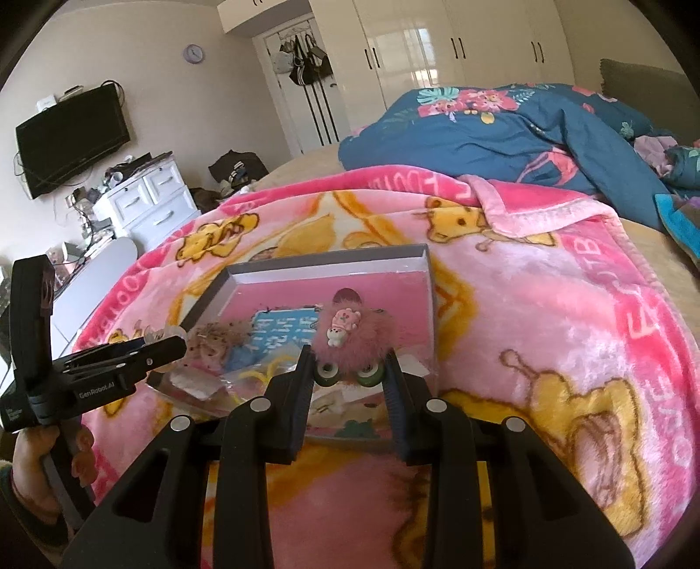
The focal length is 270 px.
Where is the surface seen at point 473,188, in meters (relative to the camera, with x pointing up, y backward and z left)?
(0.163, -0.387, -0.207)

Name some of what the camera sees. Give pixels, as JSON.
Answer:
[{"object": "clear bag", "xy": [258, 372]}]

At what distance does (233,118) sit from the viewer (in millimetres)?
2121

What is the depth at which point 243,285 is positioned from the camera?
15.98 inches

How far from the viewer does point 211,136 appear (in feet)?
6.240

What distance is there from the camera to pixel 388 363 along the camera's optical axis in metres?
0.107

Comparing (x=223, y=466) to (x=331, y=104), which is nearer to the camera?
(x=223, y=466)

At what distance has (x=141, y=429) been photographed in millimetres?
217

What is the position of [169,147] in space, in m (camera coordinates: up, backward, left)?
(1.063, -1.499, 1.354)

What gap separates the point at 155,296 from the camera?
1.490 feet

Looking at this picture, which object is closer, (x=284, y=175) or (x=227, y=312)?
(x=227, y=312)

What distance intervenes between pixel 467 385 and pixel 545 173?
477 millimetres

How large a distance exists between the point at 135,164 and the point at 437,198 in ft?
5.414

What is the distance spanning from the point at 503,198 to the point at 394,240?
7.65 inches

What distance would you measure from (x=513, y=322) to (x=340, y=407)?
7.13 inches

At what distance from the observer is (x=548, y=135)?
0.347 metres

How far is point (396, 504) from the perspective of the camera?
5.45 inches

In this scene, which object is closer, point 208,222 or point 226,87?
point 208,222
